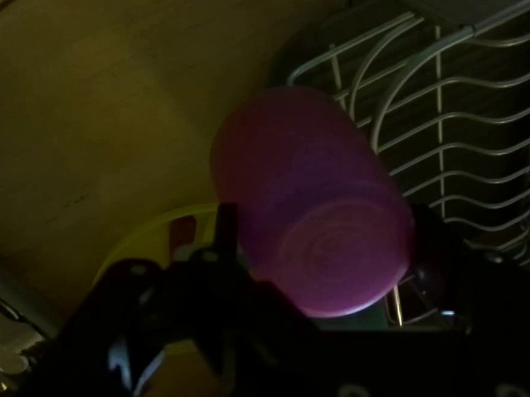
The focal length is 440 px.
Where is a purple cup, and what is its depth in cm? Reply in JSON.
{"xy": [326, 222], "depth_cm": 14.5}
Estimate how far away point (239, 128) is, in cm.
17.8
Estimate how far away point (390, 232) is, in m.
0.15
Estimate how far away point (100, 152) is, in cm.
31.1
